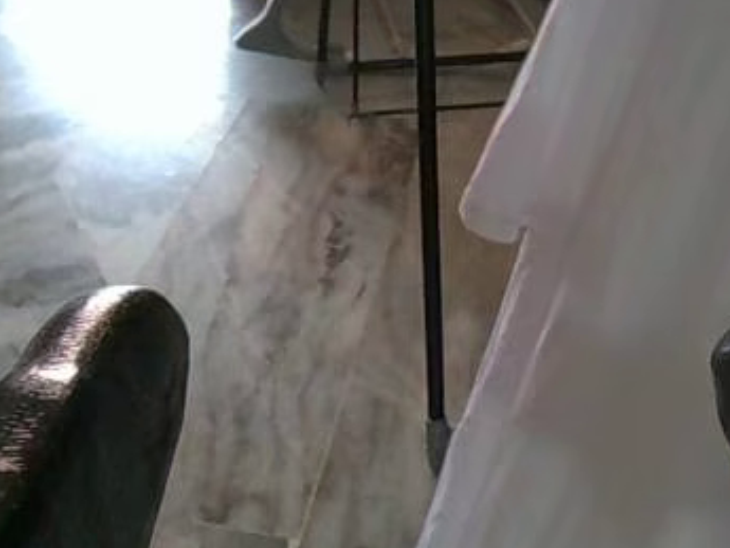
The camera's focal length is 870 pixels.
Please identify which of pixel (362, 166) and pixel (618, 79) is nearest the camera.
(A) pixel (362, 166)
(B) pixel (618, 79)
=> B
Does the gap between the lens and pixel (246, 362) exceed 50cm?
(A) No
(B) Yes
=> B
Can you tell if pixel (263, 233) is closer to the camera than pixel (354, 415)?
(A) No
(B) Yes
=> A
If I'm looking through this camera, how far away is pixel (138, 532)?
(A) 14.4cm
(B) 5.0cm
(C) 8.5cm
=> C
distance from camera to pixel (561, 128)?
(A) 55.2cm
(B) 39.1cm
(C) 27.7cm
(D) 77.9cm
=> B
